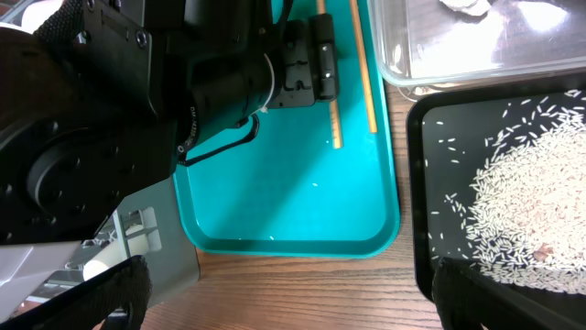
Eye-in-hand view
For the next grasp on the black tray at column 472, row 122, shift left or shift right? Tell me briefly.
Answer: The black tray lies to the gripper's right.
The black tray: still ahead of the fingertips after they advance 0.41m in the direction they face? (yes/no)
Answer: No.
